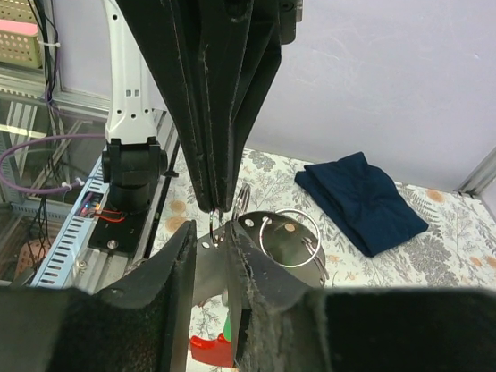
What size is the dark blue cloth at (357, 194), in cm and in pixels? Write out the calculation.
Actual span ≈ 20.9 cm
Edges: (327, 162), (401, 242)
Span in pixels = √((401 − 327)² + (242 − 162)²) = 109 px
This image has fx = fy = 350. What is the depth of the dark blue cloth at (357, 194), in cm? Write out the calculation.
Depth = focal length × actual span / span in pixels = 350 × 20.9 / 109 = 67.1 cm
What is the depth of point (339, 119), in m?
0.778
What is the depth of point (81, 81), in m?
0.773
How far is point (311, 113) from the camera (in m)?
0.775
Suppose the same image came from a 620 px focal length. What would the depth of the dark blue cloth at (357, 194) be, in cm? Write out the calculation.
Depth = focal length × actual span / span in pixels = 620 × 20.9 / 109 = 118.9 cm
